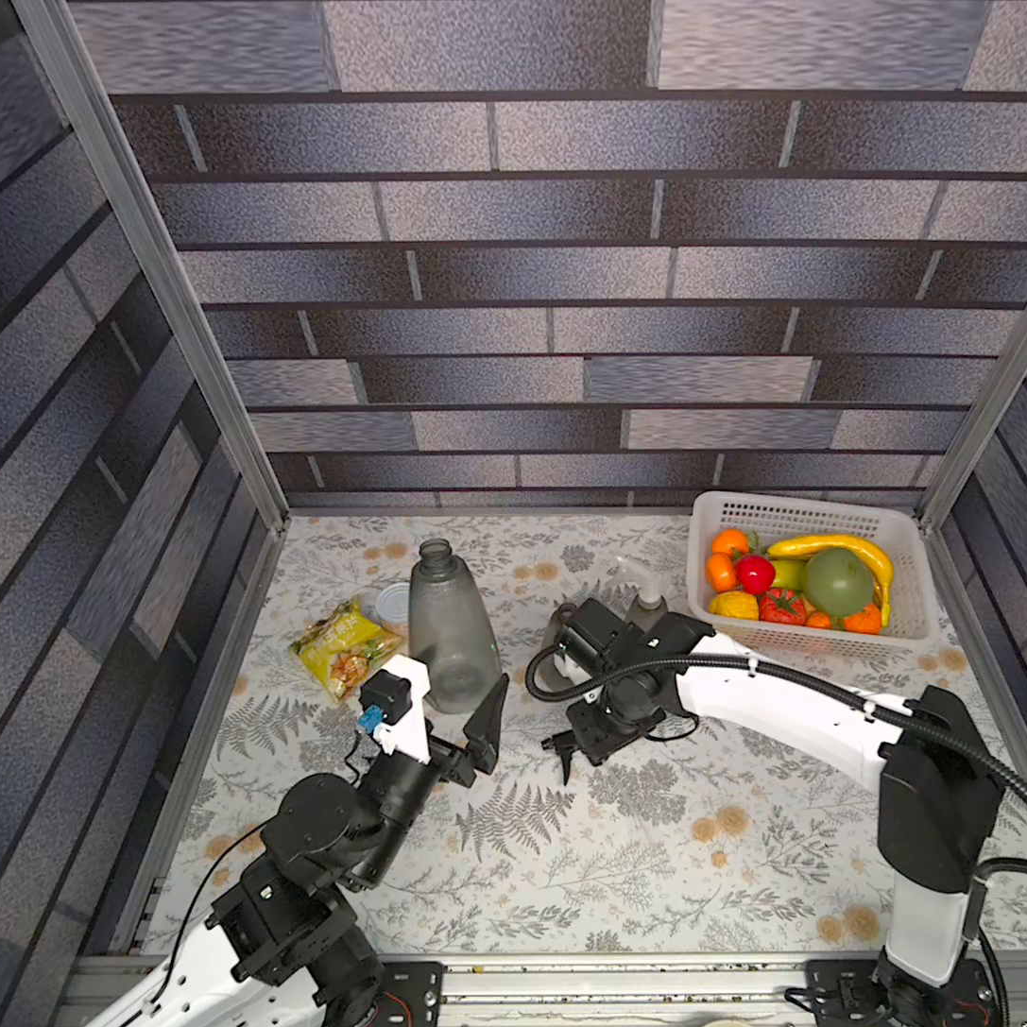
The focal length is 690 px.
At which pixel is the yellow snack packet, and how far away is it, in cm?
(340, 648), 100.5 cm
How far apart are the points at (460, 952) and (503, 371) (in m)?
0.799
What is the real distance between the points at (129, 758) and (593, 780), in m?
0.593
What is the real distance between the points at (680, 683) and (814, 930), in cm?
43.0
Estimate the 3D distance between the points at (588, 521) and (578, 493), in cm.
5.8
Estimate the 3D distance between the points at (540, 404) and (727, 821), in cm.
68.5
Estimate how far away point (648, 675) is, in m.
0.605
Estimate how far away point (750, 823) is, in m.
0.886
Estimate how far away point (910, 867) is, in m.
0.527
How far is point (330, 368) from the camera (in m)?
1.048
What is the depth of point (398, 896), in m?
0.829
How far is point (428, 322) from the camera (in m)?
1.000
